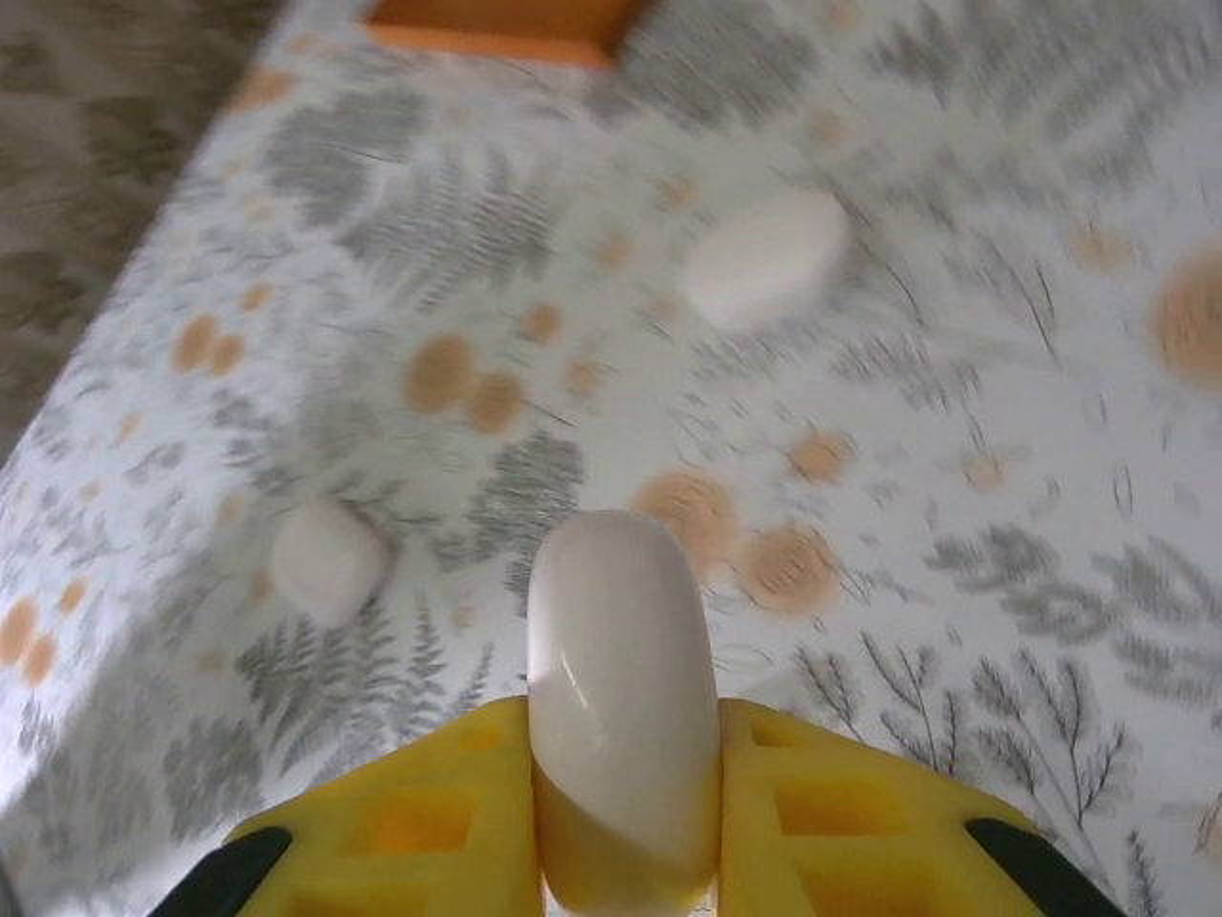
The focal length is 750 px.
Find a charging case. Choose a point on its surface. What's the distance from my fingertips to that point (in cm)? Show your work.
Where the fingertips would meet: pixel (626, 742), depth ≈ 9.3 cm
Charging case: pixel (621, 631), depth ≈ 7.6 cm
Ahead = object depth − fingertip depth = 7.6 − 9.3 = -1.7 cm
Right of the fingertips ≈ -0.1 cm
Down from the fingertips ≈ -1.8 cm
Distance = √(ahead² + right² + down²) = √((-1.7)² + (-0.1)² + (-1.8)²) = 2.5 cm
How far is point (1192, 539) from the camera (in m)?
0.19
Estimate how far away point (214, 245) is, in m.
0.49
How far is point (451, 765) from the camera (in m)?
0.07
